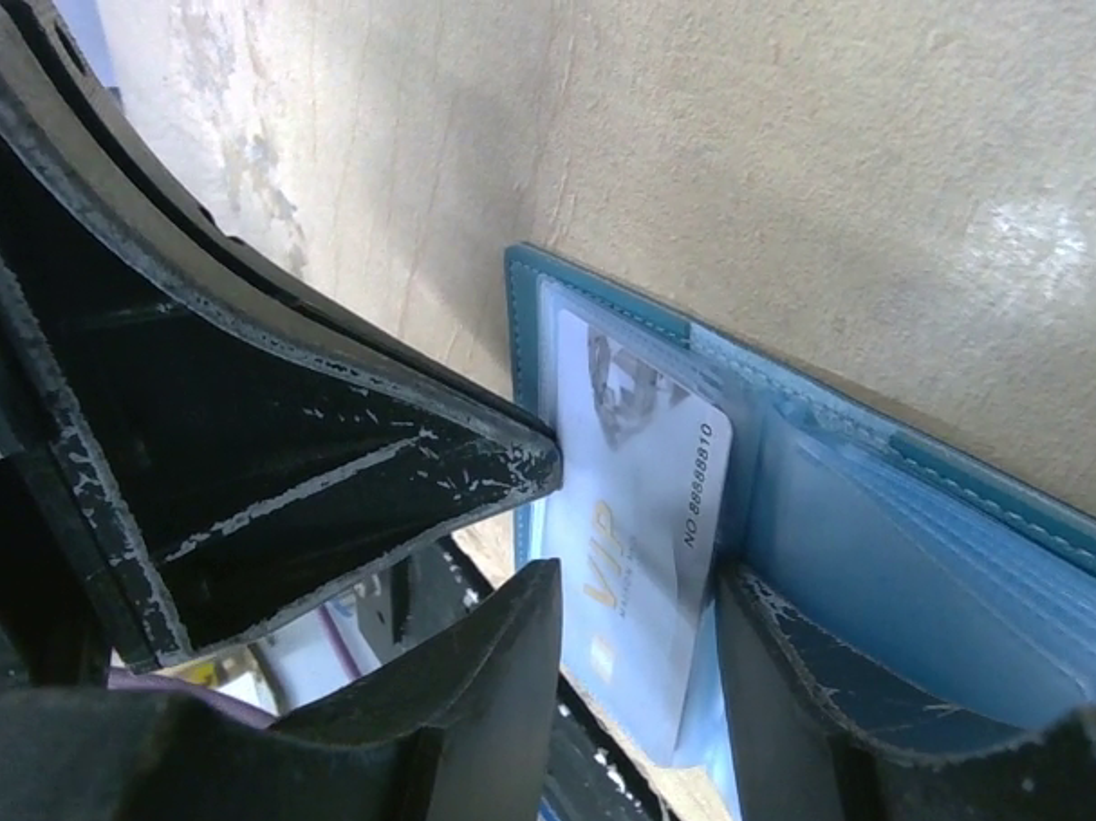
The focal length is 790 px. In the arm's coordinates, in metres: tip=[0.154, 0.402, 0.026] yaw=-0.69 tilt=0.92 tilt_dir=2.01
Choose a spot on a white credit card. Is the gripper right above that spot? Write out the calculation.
White credit card: at (645, 437)
Where the gripper would land: (667, 567)
Gap right in the image ~ -0.007 m
Gap up in the image ~ 0.026 m
Image right, in the arm's axes = (cos(yaw), sin(yaw)) = (cos(-0.69), sin(-0.69)) = (0.771, -0.637)
Image up, in the arm's axes = (-sin(yaw), cos(yaw)) = (0.637, 0.771)
Move = gap right * image right + gap up * image up = -0.007 * (0.771, -0.637) + 0.026 * (0.637, 0.771) = (0.011, 0.025) m
New position = tip + move = (0.154, 0.402) + (0.011, 0.025) = (0.165, 0.427) m
Length of the move = sqrt(0.011**2 + 0.025**2) = 0.027 m
Lined up (within 0.02 m)? 0.027 >= 0.02, so no
